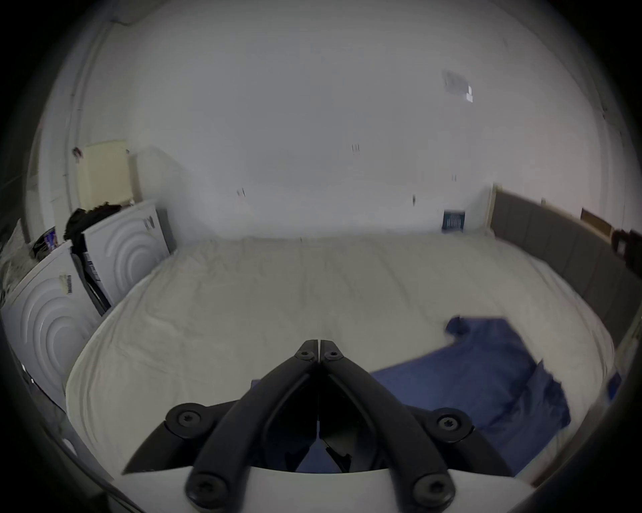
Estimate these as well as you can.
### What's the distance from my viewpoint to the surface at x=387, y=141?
845 millimetres.

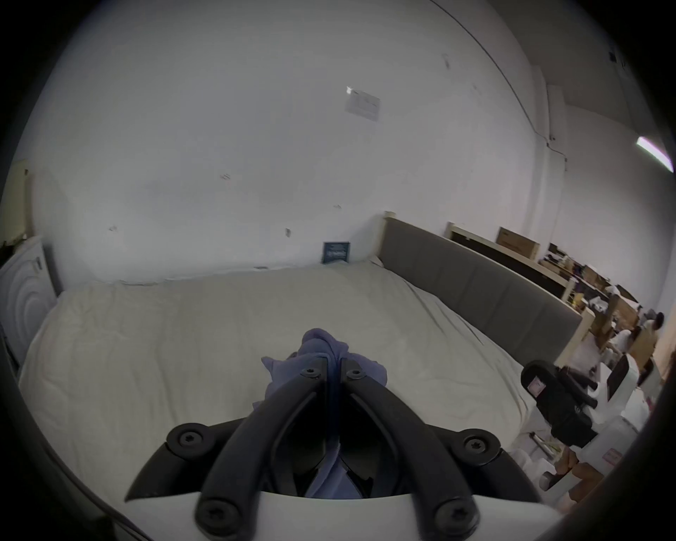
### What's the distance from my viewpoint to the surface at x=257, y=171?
834 millimetres.

